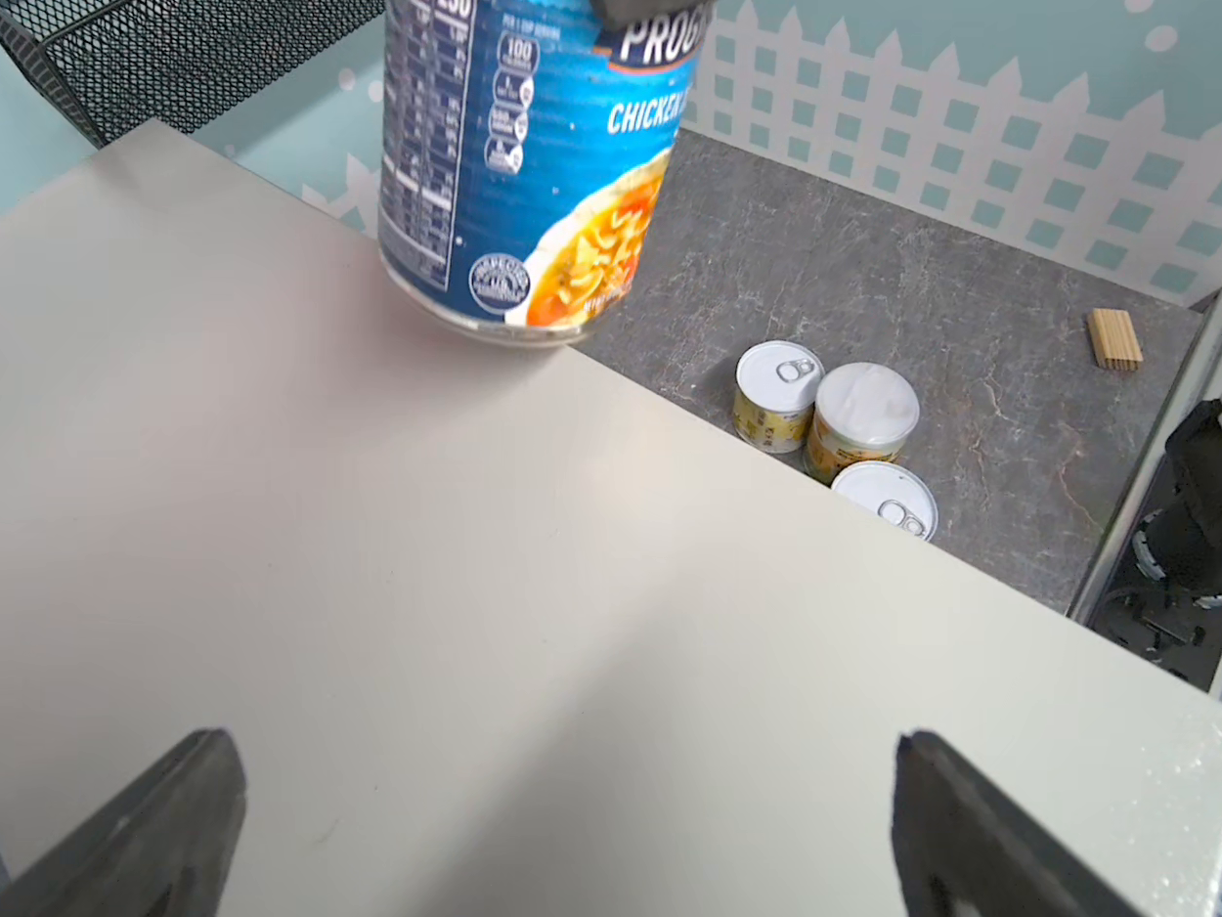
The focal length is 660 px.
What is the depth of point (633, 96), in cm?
15.1
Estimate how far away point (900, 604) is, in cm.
17.4
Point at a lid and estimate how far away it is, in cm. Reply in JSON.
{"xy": [875, 485], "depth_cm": 50.6}
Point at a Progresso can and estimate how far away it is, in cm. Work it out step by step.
Position in the image: (530, 103)
Edge pixels: (384, 82), (688, 91)
Size in pixels = √((688 − 384)² + (91 − 82)²) = 304 px
Real size ≈ 7.5 cm
Depth = focal length × real size / size in pixels = 660 × 7.5 / 304 = 16.3 cm
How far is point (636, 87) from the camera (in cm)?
15.0
